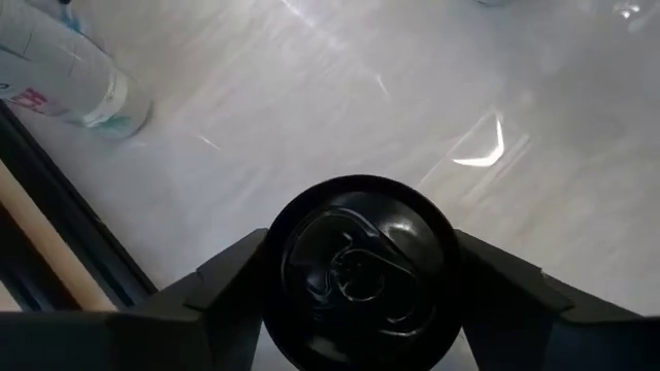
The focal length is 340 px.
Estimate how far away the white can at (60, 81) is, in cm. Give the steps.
Physical size ≈ 5.6 cm
Endpoints: (41, 114), (86, 38)
Size in the image = sqrt((86 - 41)^2 + (114 - 38)^2) = 88 px
Distance from the camera = focal length * physical size / size in the image = 340 * 5.6 / 88 = 21.6 cm
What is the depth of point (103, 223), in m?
0.25
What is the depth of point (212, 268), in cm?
7.5
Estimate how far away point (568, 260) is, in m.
0.22
